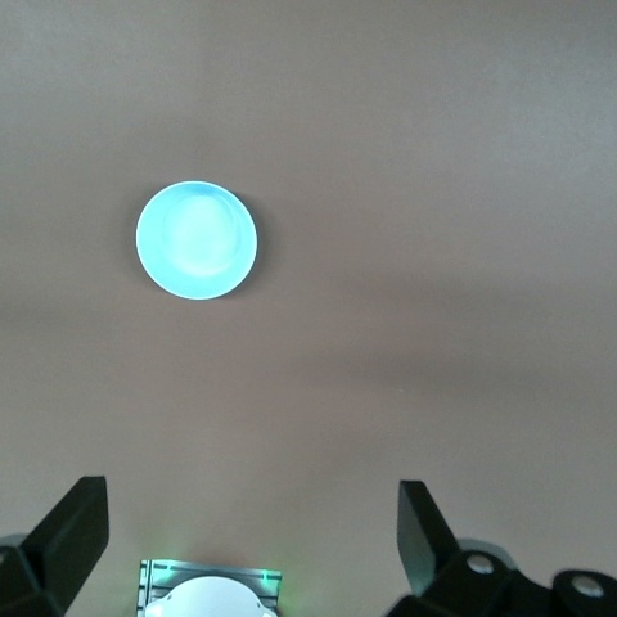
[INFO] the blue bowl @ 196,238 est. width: 12.1 centimetres.
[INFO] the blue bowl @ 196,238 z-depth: 53.7 centimetres.
